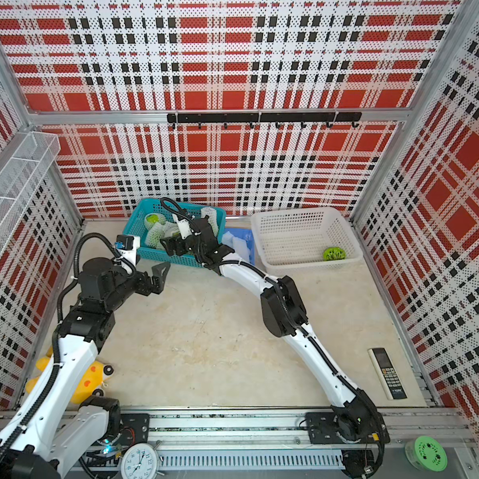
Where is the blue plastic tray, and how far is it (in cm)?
(244, 233), 113.5 cm
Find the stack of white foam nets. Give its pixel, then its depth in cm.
(238, 245), 109.9 cm
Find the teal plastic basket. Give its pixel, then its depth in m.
(137, 210), 1.138 m
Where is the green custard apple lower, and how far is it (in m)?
(330, 253), 1.031 m
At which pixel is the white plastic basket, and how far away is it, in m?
(297, 239), 1.150 m
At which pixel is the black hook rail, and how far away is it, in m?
(177, 117), 0.895 m
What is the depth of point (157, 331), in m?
0.923
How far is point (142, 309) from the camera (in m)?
0.972
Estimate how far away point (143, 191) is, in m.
1.184
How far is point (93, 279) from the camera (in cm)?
54.7
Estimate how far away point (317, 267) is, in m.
0.999
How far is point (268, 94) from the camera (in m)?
0.881
